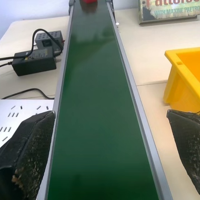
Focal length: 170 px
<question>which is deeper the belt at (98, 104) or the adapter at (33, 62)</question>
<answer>My answer is the adapter.</answer>
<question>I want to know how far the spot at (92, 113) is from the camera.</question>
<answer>About 6.7 inches from the camera.</answer>
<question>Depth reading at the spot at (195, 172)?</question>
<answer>I'd estimate 2.9 inches.</answer>
